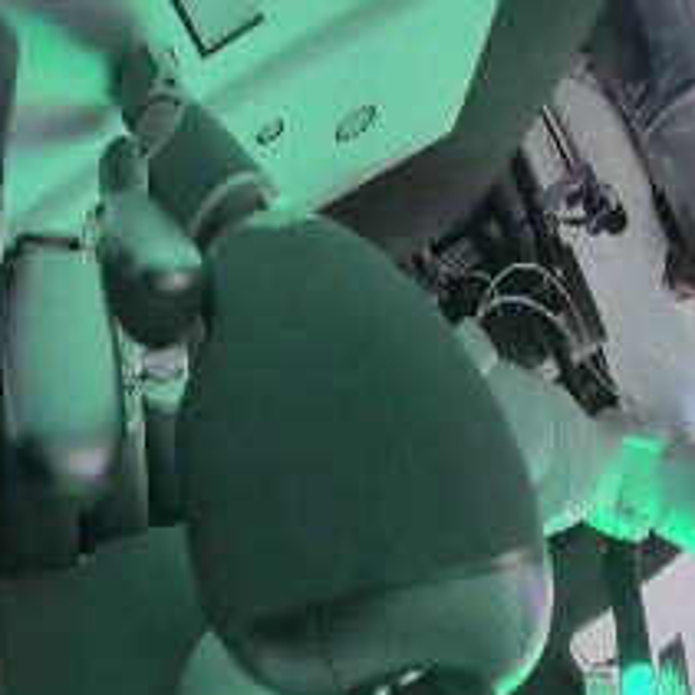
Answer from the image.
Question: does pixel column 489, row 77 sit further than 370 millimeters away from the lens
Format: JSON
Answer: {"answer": false}

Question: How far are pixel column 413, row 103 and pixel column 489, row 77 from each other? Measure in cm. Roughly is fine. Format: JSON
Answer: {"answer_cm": 7}

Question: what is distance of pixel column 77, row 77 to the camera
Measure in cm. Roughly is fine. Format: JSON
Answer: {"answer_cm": 9}

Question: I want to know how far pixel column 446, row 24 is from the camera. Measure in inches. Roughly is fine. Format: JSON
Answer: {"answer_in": 7}

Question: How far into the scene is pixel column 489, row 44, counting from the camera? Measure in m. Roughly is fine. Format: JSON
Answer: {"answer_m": 0.22}

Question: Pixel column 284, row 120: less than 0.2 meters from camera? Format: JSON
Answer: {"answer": true}

